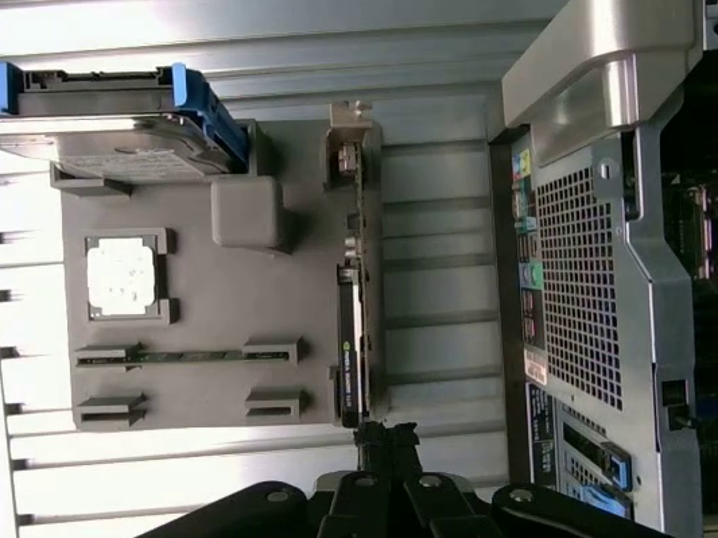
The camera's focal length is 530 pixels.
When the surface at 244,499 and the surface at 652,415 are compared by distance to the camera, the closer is the surface at 244,499.
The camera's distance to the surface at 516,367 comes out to 14.0 inches.
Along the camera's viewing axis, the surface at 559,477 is 14.0 inches out.
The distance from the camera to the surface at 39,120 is 8.4 inches.
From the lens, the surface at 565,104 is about 10.0 inches away.
